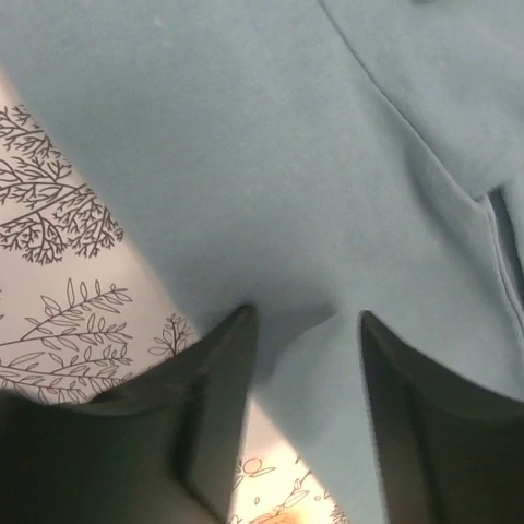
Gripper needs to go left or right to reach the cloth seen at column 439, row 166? right
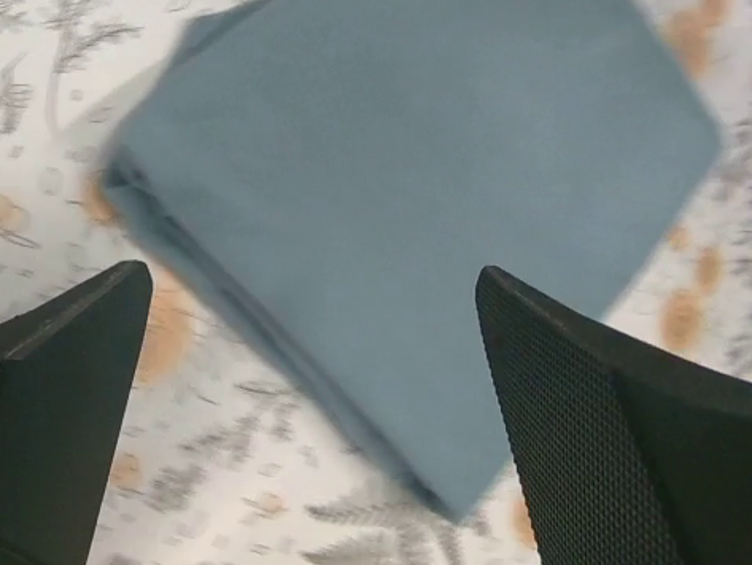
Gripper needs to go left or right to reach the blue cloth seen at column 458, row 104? right
